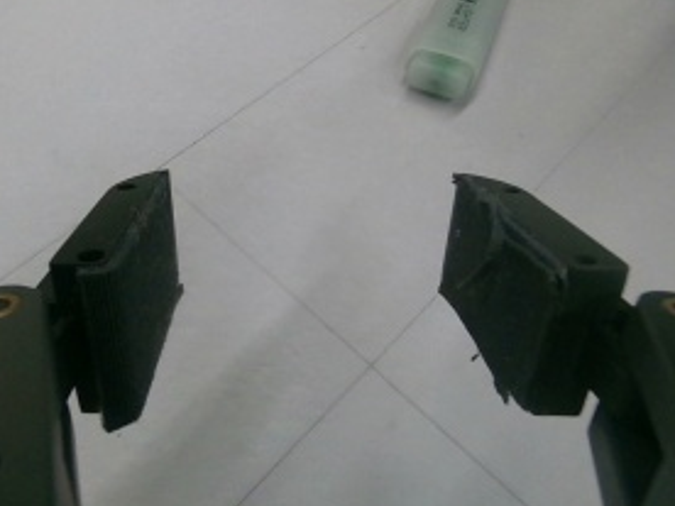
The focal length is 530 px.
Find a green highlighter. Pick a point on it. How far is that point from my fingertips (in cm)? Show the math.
Where the fingertips would meet: at (299, 241), depth ~ 10.8 cm
Green highlighter: at (461, 28), depth ~ 18.6 cm
Ahead = object depth - fingertip depth = 18.6 - 10.8 = 7.8 cm
Right of the fingertips ~ 6.0 cm
Down from the fingertips ~ -7.8 cm
Total distance = sqrt(ahead**2 + right**2 + down**2) = sqrt(7.8**2 + 6.0**2 + (-7.8)**2) = 12.6 cm
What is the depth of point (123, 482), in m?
0.13
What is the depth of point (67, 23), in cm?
21.0
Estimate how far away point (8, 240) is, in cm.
16.0
